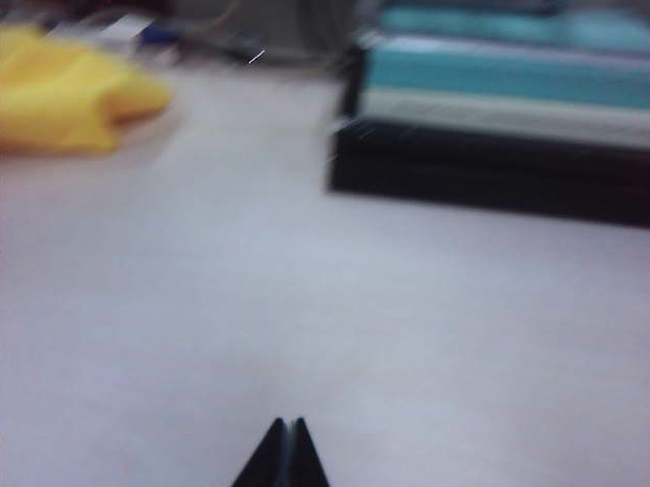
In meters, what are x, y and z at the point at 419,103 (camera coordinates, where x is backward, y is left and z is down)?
(-0.356, -0.072, -0.106)

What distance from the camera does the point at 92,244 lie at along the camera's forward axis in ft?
1.016

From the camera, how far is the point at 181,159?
398 millimetres

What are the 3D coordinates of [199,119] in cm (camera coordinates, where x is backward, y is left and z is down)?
(-45.9, 12.2, -12.1)

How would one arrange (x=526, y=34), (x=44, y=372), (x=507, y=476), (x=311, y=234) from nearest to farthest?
1. (x=507, y=476)
2. (x=44, y=372)
3. (x=311, y=234)
4. (x=526, y=34)

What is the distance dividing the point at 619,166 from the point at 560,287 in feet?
0.380

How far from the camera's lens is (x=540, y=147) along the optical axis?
0.349 meters

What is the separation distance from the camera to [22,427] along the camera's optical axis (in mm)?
211

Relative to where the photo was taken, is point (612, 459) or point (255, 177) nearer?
point (612, 459)

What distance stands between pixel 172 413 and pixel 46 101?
0.929ft

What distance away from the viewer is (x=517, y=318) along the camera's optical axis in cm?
27.7

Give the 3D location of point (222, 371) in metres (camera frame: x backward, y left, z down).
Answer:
(-0.239, 0.052, 0.065)

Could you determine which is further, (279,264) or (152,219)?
(152,219)

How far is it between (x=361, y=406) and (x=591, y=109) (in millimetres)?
280

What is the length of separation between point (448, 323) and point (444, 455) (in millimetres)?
80

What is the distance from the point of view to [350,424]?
220mm

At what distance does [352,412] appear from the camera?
22.4 centimetres

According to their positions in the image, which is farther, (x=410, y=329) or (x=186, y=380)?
(x=410, y=329)

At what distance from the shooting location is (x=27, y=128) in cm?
37.1

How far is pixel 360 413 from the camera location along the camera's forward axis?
0.225m

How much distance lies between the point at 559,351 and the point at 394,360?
0.307 feet

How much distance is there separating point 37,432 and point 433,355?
192mm

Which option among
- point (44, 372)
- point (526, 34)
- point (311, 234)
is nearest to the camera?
point (44, 372)
